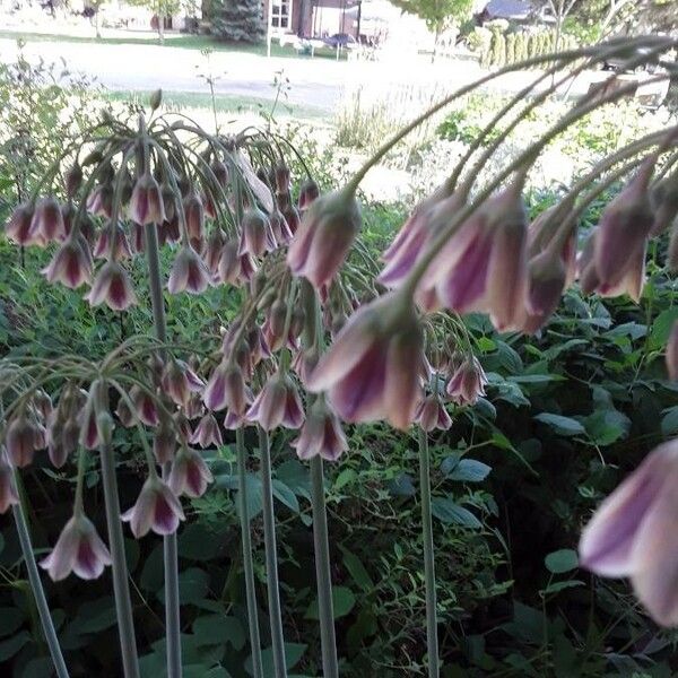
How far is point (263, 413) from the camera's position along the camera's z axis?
694mm

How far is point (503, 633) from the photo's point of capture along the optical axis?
1.73 meters

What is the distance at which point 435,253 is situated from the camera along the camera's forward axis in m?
0.29

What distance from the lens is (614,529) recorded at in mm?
284

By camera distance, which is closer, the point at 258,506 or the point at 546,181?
the point at 258,506

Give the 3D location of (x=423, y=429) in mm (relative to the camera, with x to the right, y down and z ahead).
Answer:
(85, 92, 861)

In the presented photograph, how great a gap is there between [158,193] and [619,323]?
5.43 ft

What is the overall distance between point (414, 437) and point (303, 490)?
0.31 metres

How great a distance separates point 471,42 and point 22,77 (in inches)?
363

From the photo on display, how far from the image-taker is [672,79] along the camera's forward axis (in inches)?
13.3

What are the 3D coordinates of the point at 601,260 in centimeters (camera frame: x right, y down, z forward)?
(11, -3, 37)

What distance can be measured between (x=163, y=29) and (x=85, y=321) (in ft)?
31.3

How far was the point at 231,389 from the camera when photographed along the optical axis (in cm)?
73

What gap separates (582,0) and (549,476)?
9.14m

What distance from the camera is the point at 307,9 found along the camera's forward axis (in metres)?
13.7

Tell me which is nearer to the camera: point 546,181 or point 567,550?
point 567,550

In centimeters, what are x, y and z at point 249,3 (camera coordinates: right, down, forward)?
(-126, -469, 1198)

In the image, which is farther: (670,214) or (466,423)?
(466,423)

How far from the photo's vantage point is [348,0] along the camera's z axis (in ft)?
44.2

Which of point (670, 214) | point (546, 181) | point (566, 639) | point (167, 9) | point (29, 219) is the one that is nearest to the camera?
point (670, 214)

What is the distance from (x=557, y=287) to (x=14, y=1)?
547 cm

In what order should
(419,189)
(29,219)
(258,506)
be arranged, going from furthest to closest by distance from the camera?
1. (419,189)
2. (258,506)
3. (29,219)

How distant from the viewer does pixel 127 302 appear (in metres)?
0.84
